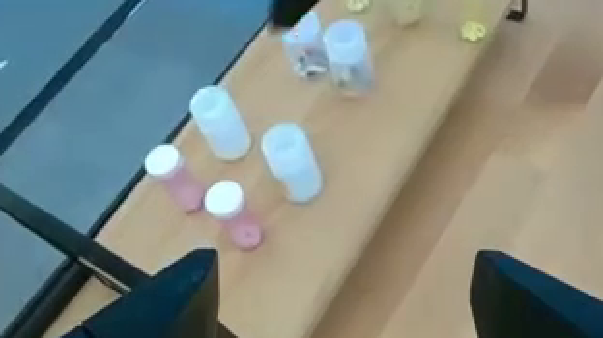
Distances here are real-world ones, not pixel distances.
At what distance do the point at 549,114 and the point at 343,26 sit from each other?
0.633 feet

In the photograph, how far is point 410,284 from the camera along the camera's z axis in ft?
1.564

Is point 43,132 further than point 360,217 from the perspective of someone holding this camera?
Yes

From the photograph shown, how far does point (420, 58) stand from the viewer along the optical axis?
0.534 meters

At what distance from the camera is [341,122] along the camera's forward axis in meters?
0.518

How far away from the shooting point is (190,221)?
1.634 ft

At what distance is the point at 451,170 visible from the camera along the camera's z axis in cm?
52.3

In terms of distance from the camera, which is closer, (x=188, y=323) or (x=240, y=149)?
(x=188, y=323)

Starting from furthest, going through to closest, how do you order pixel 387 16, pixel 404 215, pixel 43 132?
pixel 43 132 → pixel 387 16 → pixel 404 215

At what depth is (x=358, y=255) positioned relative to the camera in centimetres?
45.8

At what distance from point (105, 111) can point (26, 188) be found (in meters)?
0.331

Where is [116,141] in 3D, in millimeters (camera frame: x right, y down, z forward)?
(-550, -79, 1848)

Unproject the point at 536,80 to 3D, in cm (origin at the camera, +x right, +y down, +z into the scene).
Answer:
(20.5, -7.8, 55.3)

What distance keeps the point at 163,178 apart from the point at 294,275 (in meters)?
0.119

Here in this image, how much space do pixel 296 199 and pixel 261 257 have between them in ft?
0.170

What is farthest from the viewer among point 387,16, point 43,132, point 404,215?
point 43,132

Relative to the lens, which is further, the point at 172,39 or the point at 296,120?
the point at 172,39

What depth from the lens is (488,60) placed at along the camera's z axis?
22.68 inches

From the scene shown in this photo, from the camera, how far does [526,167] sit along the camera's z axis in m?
0.508

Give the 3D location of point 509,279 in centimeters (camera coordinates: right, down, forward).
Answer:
(3.0, 1.6, 9.2)

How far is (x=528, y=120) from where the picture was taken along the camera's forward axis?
1.745ft

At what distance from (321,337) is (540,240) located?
18.0 centimetres

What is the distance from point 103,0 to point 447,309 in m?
2.099
